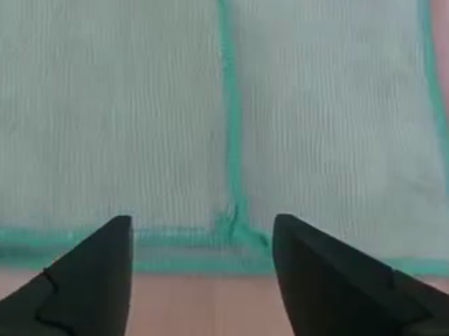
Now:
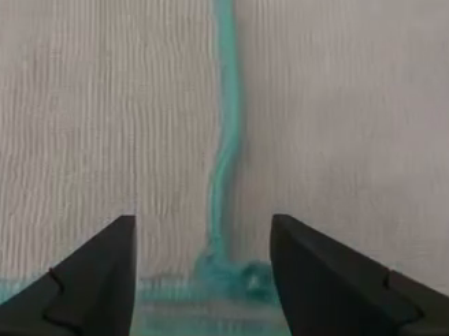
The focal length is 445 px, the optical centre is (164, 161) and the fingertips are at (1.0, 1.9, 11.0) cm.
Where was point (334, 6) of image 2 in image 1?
[302, 24]
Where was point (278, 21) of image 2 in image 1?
[261, 32]
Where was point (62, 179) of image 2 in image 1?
[99, 152]
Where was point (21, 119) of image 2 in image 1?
[58, 98]
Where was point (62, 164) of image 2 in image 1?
[98, 139]
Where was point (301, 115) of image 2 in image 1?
[279, 110]
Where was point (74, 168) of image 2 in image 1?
[109, 143]
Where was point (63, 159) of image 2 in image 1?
[99, 135]
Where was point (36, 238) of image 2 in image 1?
[84, 197]
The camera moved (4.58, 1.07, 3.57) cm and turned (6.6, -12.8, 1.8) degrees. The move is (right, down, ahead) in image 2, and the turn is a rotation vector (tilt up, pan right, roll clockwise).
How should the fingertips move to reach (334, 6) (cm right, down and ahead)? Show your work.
In image 1: (302, 24)
Lens distortion: small
With the camera's turn undone = (302, 24) rotated by (-6.6, 12.8, -1.8) degrees = (411, 62)
Disparity in x = 411 - 334 = 77 px
Pixels from centre = 411 - 164 = 247 px
Depth = (focal length · move right - pixels from centre · move ahead) / disparity = (445 · 4.58 - 247 · 3.57) / 77 = (2038.1 - 881.79) / 77 = 1156.31 / 77 = 15.0 cm
Right of the camera = (x - centre x) · depth / focal length = (334 - 164) · 15.0 / 445 = 5.7 cm
Down from the camera = (y - centre y) · depth / focal length = (6 - 161) · 15.0 / 445 = -5.2 cm
From the fingertips = (right, down, depth) - fingertips = (5.7, -5.2, 15.0) - (1.0, 1.9, 11.0) = (4.7, -7.1, 4.0) cm
Between the fingers? no
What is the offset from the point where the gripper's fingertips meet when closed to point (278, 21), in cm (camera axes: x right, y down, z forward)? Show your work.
In image 1: (261, 32)
Lens distortion: small
With the camera's turn undone = (261, 32) rotated by (-6.6, 12.8, -1.8) degrees = (364, 74)
Disparity in x = 364 - 278 = 86 px
Pixels from centre = 364 - 164 = 200 px
Depth = (focal length · move right - pixels from centre · move ahead) / disparity = (445 · 4.58 - 200 · 3.57) / 86 = (2038.1 - 714) / 86 = 1324.1 / 86 = 15.4 cm
Right of the camera = (x - centre x) · depth / focal length = (278 - 164) · 15.4 / 445 = 3.9 cm
Down from the camera = (y - centre y) · depth / focal length = (21 - 161) · 15.4 / 445 = -4.8 cm
From the fingertips = (right, down, depth) - fingertips = (3.9, -4.8, 15.4) - (1.0, 1.9, 11.0) = (2.9, -6.7, 4.4) cm
Between the fingers? no
